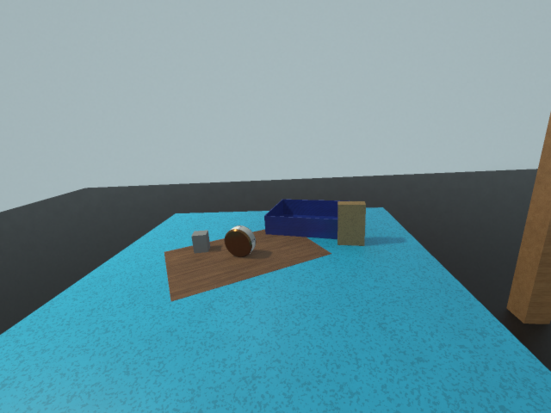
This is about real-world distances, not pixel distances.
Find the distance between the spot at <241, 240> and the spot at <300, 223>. roughly 21.5 centimeters
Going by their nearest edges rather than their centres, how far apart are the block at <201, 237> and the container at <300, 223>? roughly 18.5 centimeters
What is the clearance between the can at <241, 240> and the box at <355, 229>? roughly 23.8 centimeters
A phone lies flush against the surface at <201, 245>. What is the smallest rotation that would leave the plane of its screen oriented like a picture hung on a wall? roughly 0°
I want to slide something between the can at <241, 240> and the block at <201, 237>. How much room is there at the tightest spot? roughly 6.5 centimeters
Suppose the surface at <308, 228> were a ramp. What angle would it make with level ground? roughly 90°
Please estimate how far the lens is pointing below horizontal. roughly 17°
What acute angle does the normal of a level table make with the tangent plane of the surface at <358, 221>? roughly 0°
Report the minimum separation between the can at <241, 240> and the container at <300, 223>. roughly 14.1 centimeters
